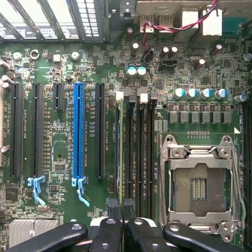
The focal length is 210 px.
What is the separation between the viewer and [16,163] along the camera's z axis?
0.190m

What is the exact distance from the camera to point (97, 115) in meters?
0.200

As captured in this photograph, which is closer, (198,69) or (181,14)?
(181,14)

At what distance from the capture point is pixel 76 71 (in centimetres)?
20.5

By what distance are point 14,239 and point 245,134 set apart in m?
0.246

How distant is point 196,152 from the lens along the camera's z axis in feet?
0.670

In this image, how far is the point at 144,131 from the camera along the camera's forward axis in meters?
0.205

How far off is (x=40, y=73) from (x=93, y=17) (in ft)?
0.261

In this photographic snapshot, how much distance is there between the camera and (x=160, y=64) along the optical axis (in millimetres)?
206

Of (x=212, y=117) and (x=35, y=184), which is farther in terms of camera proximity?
(x=212, y=117)

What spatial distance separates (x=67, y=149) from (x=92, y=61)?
92mm

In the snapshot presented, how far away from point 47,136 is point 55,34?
0.322 feet

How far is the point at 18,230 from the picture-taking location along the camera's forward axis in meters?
0.186

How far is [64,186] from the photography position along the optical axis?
0.654ft

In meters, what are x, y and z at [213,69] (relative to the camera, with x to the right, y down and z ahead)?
(0.087, -0.057, 0.214)

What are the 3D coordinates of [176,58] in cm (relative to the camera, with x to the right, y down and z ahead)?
(5.0, -6.7, 21.1)

